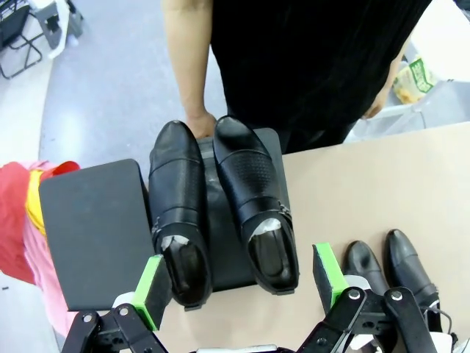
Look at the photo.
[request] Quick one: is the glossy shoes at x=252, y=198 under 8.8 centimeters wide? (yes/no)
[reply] Yes.
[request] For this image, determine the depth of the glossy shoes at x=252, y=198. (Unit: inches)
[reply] Roughly 13.5 inches.
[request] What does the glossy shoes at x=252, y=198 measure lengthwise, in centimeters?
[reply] Roughly 26.4 centimeters.
